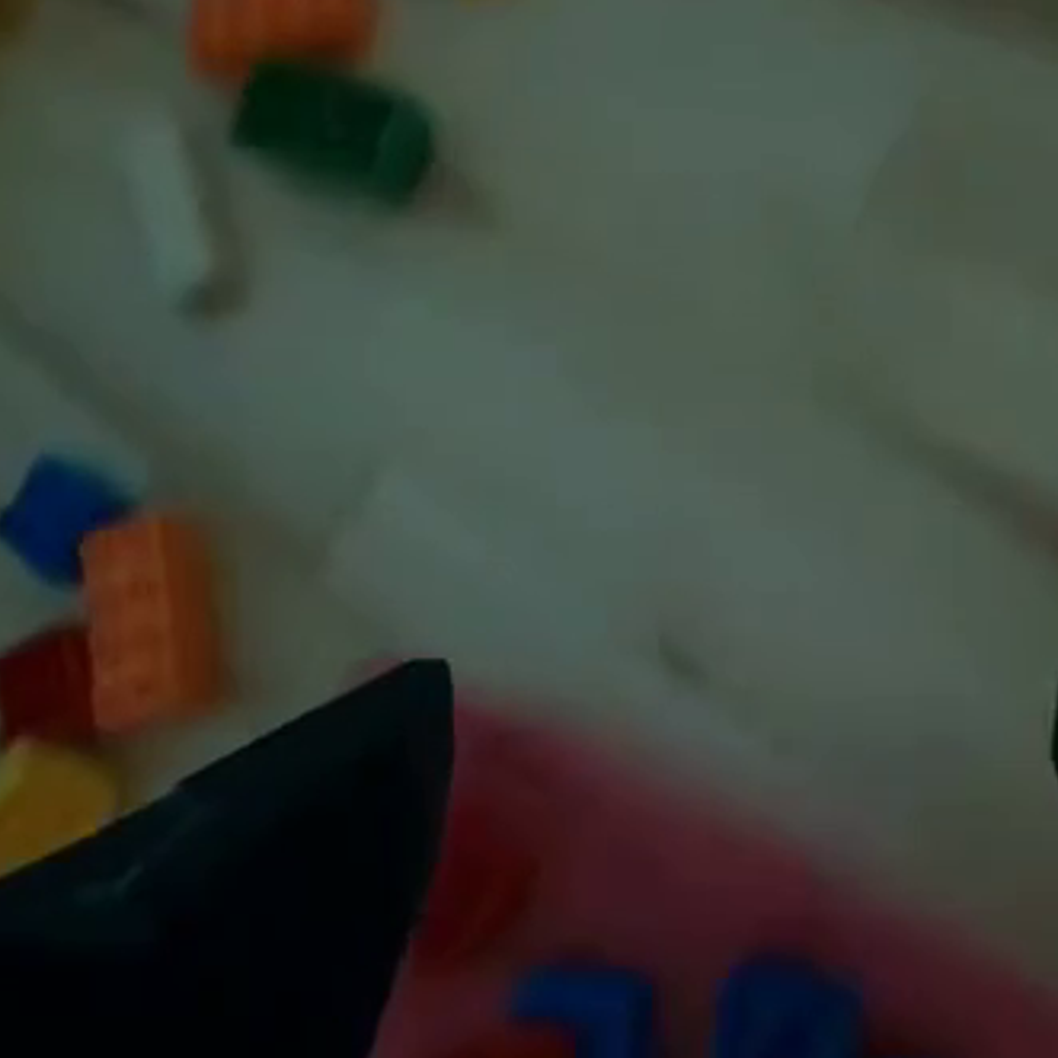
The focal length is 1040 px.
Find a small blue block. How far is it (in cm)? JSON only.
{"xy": [65, 503], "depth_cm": 34.3}
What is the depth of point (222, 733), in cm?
33.3
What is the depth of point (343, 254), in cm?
35.3
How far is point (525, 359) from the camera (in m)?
0.33
